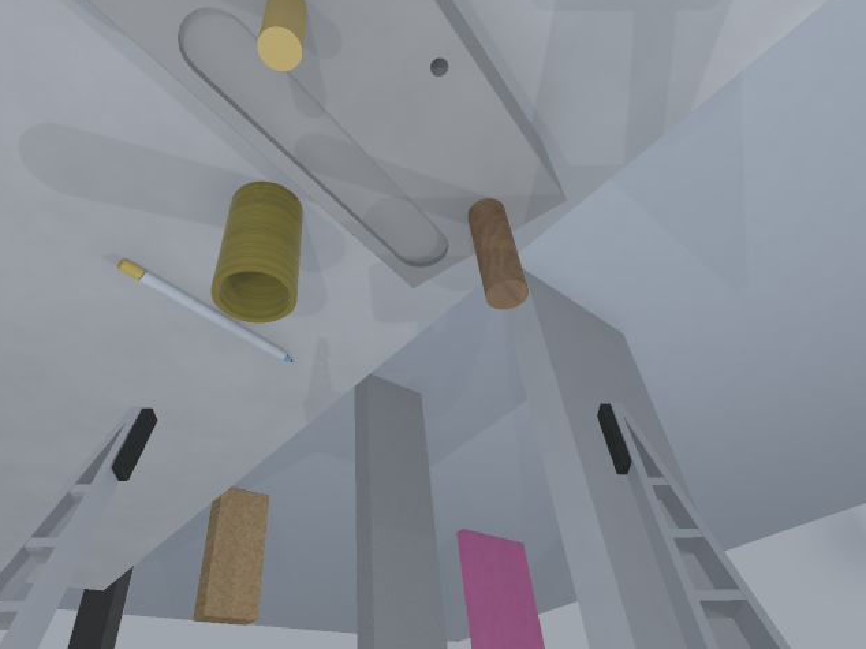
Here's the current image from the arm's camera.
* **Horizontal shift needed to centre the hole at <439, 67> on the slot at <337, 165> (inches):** 2.3
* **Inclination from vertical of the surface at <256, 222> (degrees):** 1
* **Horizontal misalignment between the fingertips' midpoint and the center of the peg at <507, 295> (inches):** 2.8
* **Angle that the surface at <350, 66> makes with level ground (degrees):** 0
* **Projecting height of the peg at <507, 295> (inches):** 2.1
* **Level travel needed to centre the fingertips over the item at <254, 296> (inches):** 3.9
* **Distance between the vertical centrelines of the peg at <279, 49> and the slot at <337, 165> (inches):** 2.5
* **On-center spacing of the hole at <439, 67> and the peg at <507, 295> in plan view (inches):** 2.9
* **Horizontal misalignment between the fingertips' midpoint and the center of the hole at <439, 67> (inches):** 1.4
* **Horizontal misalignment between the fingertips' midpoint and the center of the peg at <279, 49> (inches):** 1.9
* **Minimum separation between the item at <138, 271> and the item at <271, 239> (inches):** 2.6
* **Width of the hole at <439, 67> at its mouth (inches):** 0.3
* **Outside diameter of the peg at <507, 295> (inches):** 0.7
